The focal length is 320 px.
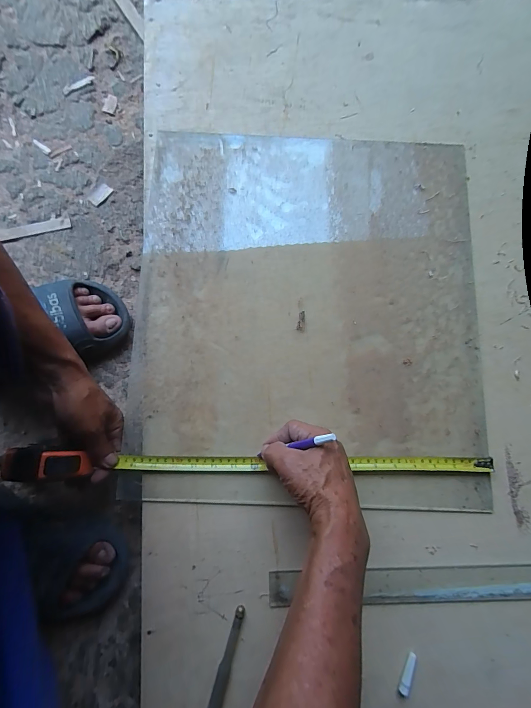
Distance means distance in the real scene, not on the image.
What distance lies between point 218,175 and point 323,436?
1.337ft

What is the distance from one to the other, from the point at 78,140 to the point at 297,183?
1.322ft

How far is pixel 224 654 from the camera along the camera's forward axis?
361 millimetres

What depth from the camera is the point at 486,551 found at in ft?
1.279

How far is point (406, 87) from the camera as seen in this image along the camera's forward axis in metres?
0.500

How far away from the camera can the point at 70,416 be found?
1.161 ft

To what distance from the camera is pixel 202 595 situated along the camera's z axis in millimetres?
378

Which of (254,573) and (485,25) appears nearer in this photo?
(254,573)

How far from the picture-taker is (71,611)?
1.274ft

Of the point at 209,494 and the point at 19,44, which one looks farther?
the point at 19,44

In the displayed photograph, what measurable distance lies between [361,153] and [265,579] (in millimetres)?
607

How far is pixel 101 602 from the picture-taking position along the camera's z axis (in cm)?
39.1

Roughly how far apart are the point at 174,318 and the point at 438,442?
38.8 cm

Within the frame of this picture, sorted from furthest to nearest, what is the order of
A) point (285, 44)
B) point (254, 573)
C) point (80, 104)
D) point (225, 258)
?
point (80, 104) → point (285, 44) → point (225, 258) → point (254, 573)

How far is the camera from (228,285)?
44.6cm

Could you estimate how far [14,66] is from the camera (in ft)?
1.892

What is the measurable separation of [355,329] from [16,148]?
25.92 inches

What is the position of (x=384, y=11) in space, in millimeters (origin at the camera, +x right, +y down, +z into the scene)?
(198, -570, 527)

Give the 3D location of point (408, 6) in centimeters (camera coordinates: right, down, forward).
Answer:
(23.9, -58.1, 52.9)

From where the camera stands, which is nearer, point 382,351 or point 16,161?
point 382,351

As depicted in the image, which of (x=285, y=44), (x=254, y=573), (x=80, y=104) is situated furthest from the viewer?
(x=80, y=104)

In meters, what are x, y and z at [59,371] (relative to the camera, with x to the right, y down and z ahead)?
(-0.223, 0.019, 0.343)

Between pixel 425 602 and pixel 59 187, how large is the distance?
808 millimetres
